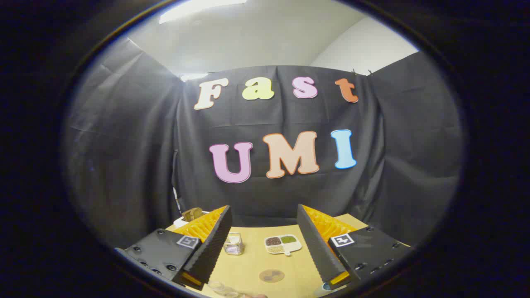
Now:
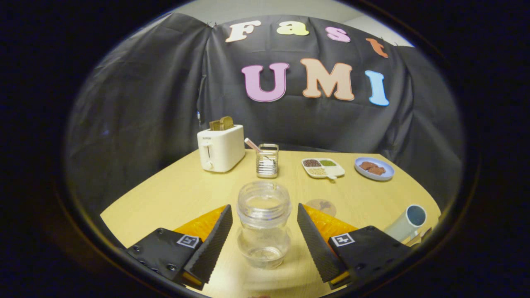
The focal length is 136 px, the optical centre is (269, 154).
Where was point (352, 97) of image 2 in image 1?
[316, 169]
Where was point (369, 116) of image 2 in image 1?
[336, 182]
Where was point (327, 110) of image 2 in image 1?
[292, 185]
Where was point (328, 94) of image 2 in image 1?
[291, 172]
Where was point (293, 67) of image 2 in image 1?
[257, 145]
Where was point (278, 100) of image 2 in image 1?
[245, 182]
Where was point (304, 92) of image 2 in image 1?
[267, 174]
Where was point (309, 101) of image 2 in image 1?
[274, 180]
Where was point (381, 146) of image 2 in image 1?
[350, 204]
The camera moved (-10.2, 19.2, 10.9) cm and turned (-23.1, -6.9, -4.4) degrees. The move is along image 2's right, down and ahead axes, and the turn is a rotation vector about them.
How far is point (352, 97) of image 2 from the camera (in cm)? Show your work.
In image 1: (316, 169)
Lens distortion: too large to triangulate
Estimated depth ≈ 62.2 cm
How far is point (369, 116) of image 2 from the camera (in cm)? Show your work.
In image 1: (336, 182)
Lens distortion: too large to triangulate
Estimated depth ≈ 64.1 cm
